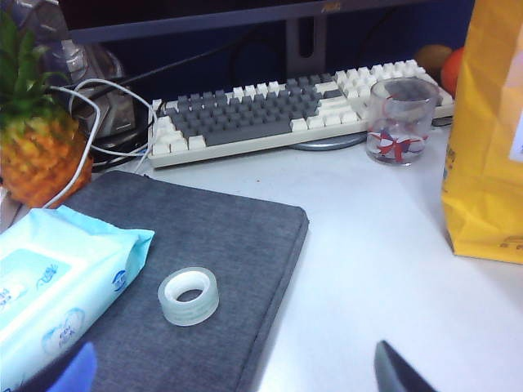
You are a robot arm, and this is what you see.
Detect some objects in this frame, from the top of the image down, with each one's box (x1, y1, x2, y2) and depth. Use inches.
yellow paper bag: [442, 0, 523, 263], 12.5 in
computer monitor: [59, 0, 427, 77], 16.1 in
pineapple: [0, 10, 92, 207], 15.6 in
orange fruit: [441, 47, 463, 97], 21.1 in
gray and white keyboard: [149, 60, 454, 167], 20.5 in
glass cup: [367, 78, 439, 166], 17.3 in
dark gray laptop sleeve: [66, 172, 308, 392], 13.8 in
blue wet wipes pack: [0, 206, 154, 390], 11.3 in
clear tape roll: [158, 267, 219, 327], 11.2 in

